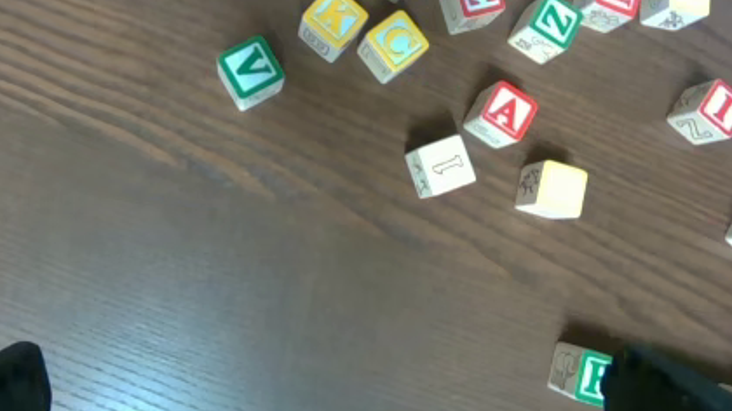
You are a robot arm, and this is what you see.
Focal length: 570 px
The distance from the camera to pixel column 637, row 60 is 0.41 meters.
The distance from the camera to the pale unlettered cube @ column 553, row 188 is 0.36 meters.
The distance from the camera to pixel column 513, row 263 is 0.38 meters.
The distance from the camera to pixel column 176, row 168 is 0.34 meters.
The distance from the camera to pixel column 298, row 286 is 0.35 meters.
